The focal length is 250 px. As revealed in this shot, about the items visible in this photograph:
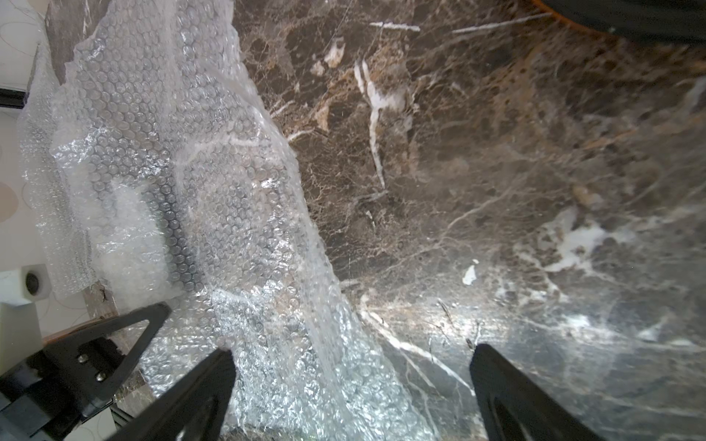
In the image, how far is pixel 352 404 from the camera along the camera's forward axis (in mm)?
198

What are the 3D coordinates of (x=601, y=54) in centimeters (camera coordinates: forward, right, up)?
(9.8, 9.9, 6.1)

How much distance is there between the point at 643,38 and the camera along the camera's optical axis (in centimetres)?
7.5

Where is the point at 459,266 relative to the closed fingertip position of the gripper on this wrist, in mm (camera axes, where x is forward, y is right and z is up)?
(43, 60, 26)

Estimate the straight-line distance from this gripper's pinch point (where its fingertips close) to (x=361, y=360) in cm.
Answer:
10.3

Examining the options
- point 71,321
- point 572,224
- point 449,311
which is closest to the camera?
point 572,224

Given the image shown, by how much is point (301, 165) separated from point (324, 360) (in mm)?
149

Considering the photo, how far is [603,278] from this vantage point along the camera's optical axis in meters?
0.108

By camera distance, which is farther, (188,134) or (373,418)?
(188,134)

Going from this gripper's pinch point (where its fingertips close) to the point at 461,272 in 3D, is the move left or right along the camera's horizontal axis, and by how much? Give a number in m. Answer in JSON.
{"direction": "right", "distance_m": 0.061}

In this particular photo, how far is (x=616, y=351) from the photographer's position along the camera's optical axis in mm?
110

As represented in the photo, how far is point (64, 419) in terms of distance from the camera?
202mm

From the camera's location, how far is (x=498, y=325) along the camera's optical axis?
13.3 centimetres

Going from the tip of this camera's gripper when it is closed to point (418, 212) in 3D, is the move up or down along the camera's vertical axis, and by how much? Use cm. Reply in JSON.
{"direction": "up", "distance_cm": 5.4}

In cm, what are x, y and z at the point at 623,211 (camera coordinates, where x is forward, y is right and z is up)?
(10.2, 11.2, 0.3)

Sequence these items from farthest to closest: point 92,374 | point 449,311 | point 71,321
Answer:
point 71,321, point 92,374, point 449,311

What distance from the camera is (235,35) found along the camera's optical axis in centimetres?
19.4

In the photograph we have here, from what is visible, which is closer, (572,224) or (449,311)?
(572,224)

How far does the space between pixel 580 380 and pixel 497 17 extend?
6.47 inches

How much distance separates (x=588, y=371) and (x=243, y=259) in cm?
24.8

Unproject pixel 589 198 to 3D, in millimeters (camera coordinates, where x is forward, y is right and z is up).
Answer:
(106, 103, 8)

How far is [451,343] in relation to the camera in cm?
14.8

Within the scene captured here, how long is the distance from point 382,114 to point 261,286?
175 mm

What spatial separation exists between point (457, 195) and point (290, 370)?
0.680 feet

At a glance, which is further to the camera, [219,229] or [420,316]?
[219,229]

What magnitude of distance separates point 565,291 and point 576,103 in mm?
78

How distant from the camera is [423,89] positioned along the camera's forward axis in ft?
0.435
